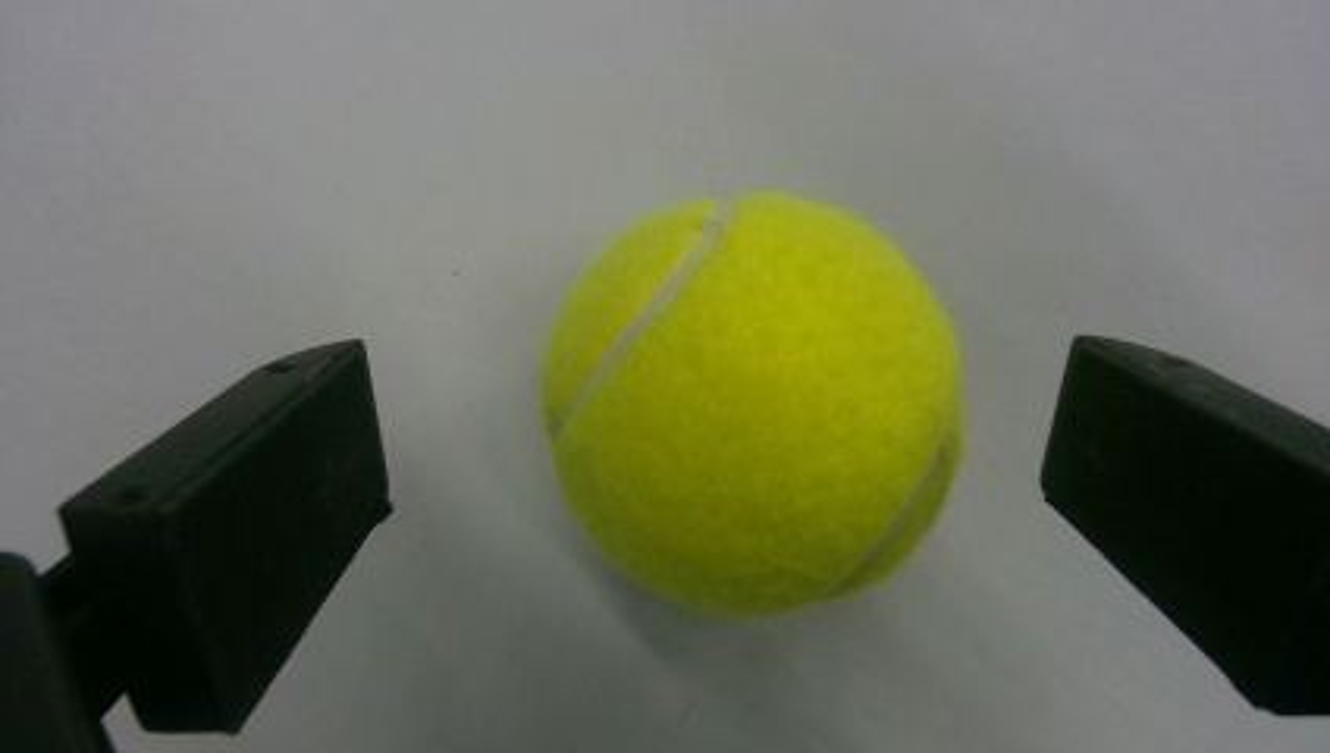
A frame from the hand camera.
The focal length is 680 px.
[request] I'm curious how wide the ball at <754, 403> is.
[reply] 5.9 cm
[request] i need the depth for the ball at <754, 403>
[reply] 8.2 cm
